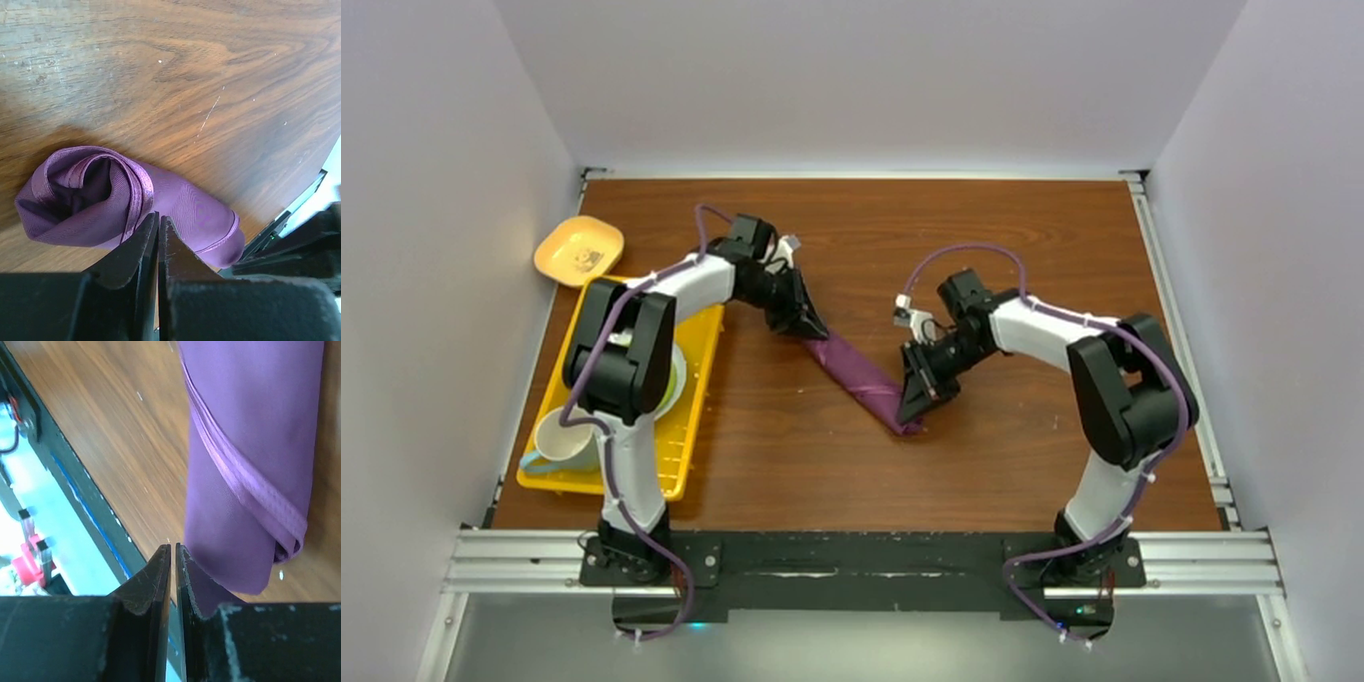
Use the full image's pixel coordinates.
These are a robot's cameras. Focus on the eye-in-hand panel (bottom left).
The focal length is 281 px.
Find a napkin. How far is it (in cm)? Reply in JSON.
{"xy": [254, 447], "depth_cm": 10.6}
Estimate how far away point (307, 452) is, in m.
0.11
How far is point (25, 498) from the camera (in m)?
0.74
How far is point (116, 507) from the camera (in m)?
0.31
